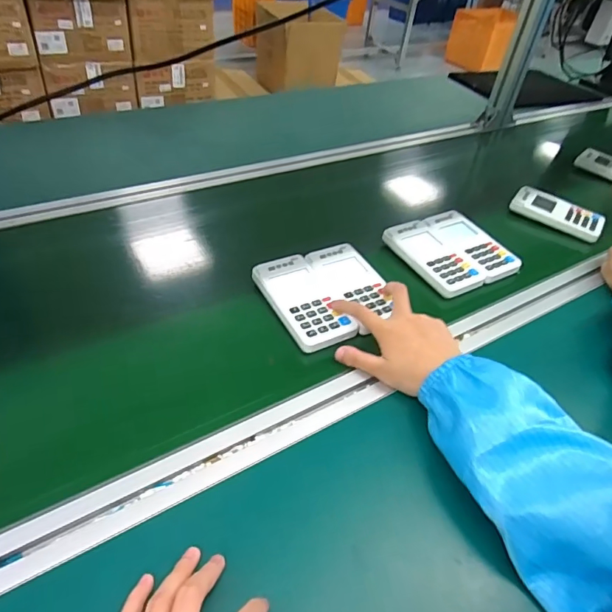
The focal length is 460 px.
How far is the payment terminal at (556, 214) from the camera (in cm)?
75.3
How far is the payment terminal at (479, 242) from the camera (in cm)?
66.0
